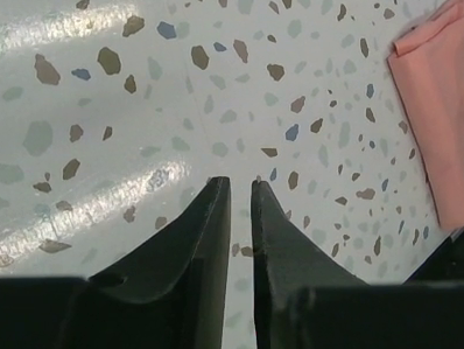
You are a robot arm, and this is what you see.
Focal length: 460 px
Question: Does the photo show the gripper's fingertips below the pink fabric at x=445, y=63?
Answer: Yes

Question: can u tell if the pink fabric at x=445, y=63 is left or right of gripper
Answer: Right

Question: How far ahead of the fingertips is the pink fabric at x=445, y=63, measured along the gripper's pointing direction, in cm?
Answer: ~31.1 cm

